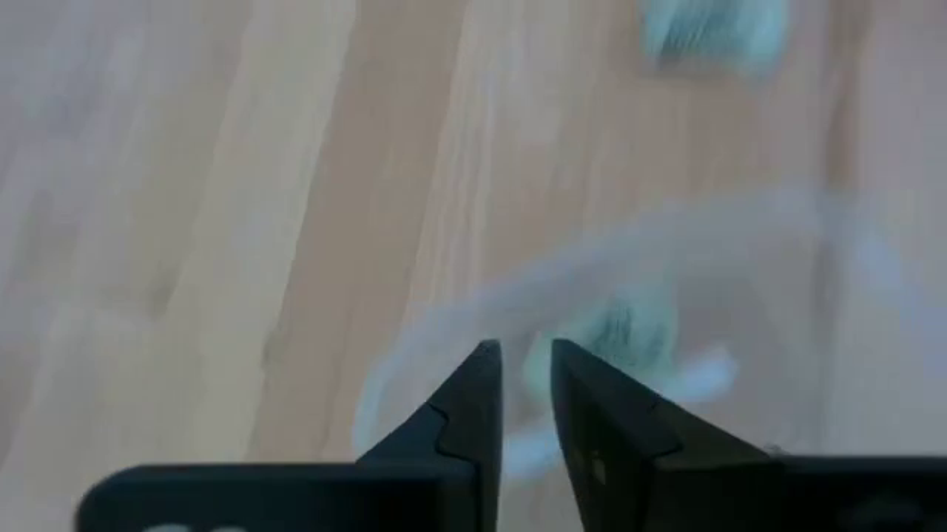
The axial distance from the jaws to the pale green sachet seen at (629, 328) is 0.053 m.
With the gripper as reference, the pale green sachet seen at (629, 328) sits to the right.
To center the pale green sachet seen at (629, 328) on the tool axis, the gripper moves 0.042 m right and 0.020 m down.
